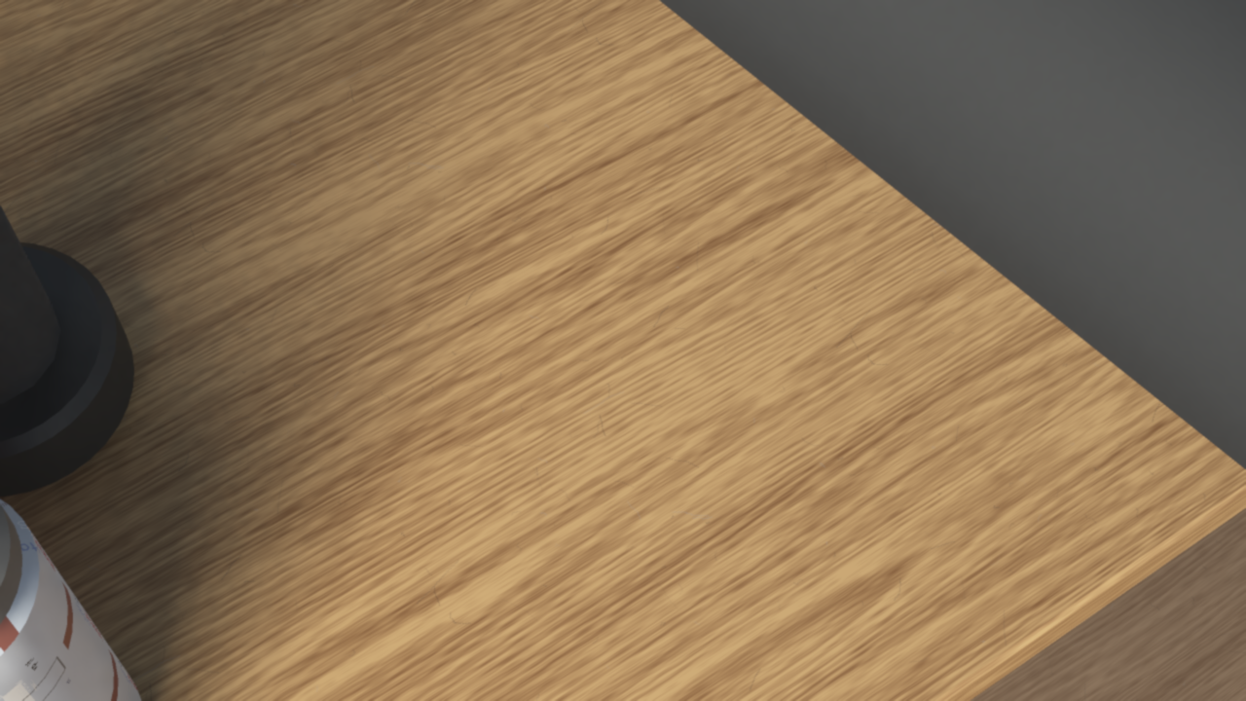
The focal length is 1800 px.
**Question:** i need the depth for the point at x=660, y=415
(in cm)
**Answer:** 64.4 cm

**Question:** Find the real distance, not the image one, between the point at x=298, y=230 and the point at x=0, y=188. (in cm)
**Answer:** 11.7 cm

**Question:** camera to the point at x=0, y=188 distance pls
(in cm)
**Answer:** 69.0 cm

**Question:** Of the point at x=6, y=379 and the point at x=945, y=64, which has the smaller depth?
**Answer:** The point at x=945, y=64

**Question:** I'm checking: the point at x=298, y=230 further than 50 cm from the camera? Answer yes or no.
**Answer:** Yes

**Question:** what's the real distance the point at x=860, y=171 to the point at x=660, y=415
(in cm)
**Answer:** 13.2 cm

**Question:** Given the point at x=85, y=689 and the point at x=860, y=171, return the one farther from the camera.
**Answer:** The point at x=860, y=171

**Question:** How far is the point at x=945, y=64 to the point at x=6, y=379, in cm?
**Answer:** 49.1 cm

